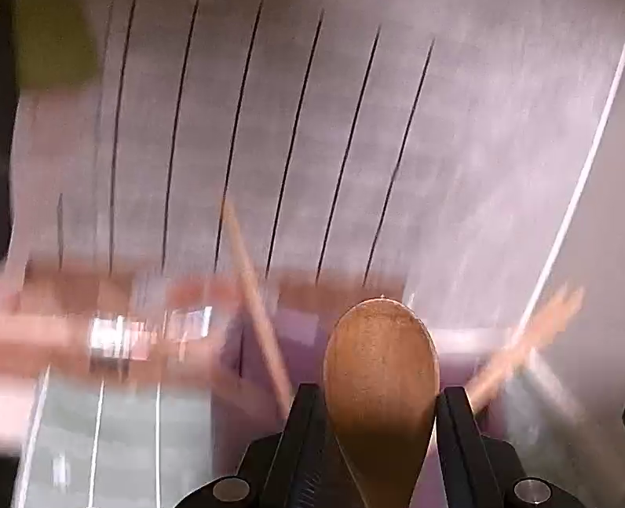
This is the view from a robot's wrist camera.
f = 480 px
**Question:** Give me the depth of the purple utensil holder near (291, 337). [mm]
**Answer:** 334 mm

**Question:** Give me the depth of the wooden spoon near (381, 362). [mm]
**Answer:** 118 mm

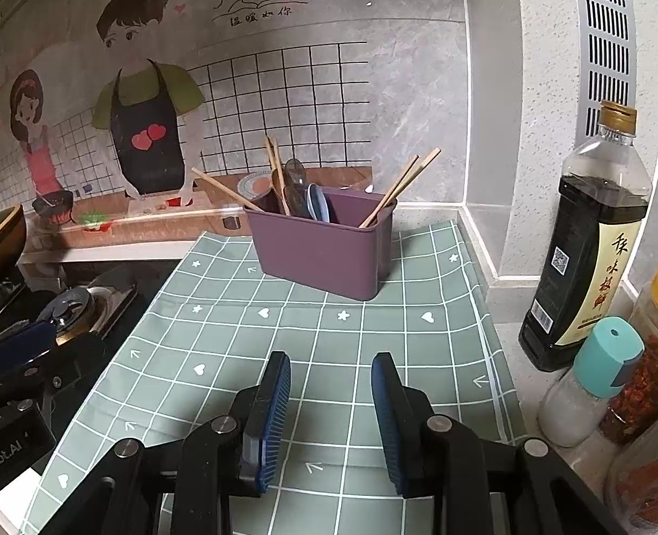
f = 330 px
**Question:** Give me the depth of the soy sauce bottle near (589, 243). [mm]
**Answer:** 202 mm

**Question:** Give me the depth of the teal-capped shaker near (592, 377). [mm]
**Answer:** 173 mm

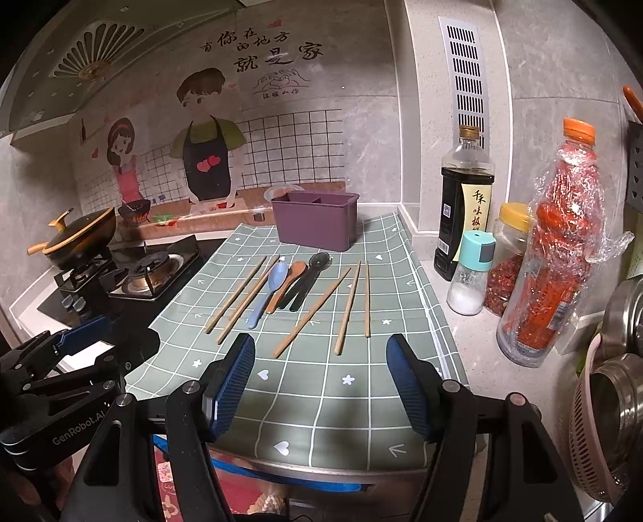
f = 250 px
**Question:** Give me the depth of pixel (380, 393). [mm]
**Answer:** 233 mm

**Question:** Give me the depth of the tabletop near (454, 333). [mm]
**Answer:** 297 mm

